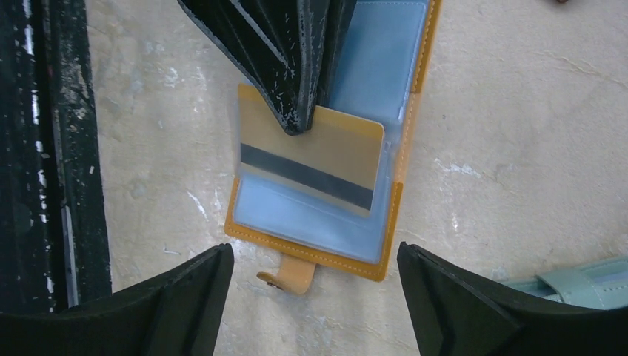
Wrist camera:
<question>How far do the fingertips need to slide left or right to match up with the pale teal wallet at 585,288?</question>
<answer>right by 14.9 centimeters</answer>
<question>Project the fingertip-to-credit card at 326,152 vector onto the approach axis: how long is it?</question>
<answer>4.6 centimeters</answer>
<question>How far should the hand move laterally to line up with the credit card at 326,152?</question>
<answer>right by 0.6 centimeters</answer>
